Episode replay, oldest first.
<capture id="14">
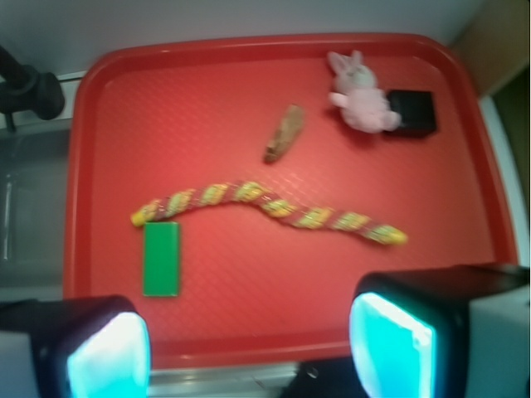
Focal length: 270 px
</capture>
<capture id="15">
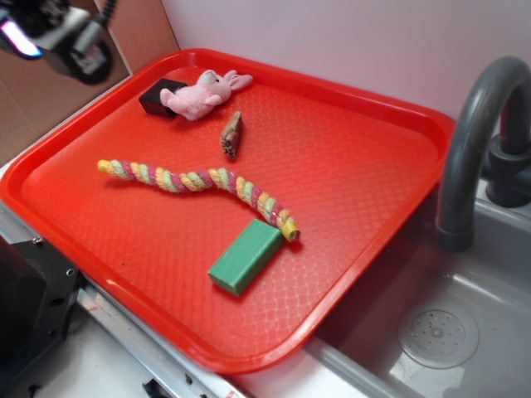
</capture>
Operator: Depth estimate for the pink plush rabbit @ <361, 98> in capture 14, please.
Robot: 238 mm
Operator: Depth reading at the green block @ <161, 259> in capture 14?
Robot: 225 mm
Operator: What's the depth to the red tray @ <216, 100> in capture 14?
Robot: 265 mm
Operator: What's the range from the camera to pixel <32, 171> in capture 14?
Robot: 261 mm
